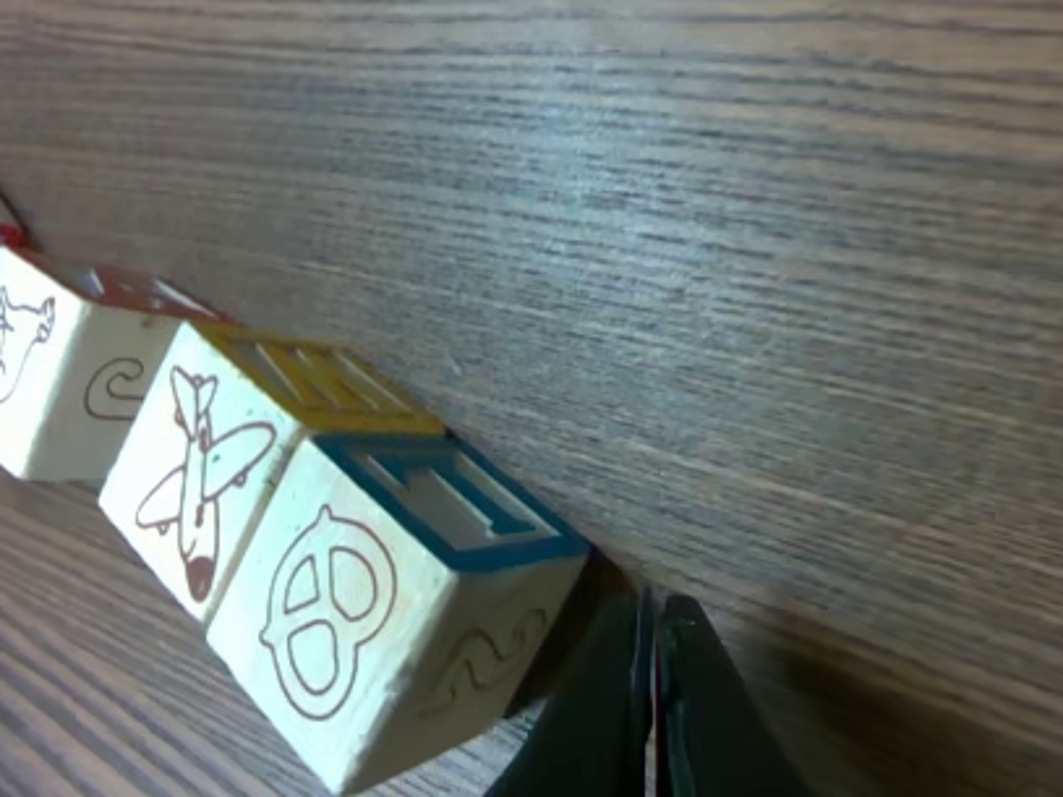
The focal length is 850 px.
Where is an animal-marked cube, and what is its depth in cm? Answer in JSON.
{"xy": [408, 570], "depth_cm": 9.3}
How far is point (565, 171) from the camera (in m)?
0.13
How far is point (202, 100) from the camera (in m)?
0.17
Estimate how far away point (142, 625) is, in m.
0.16
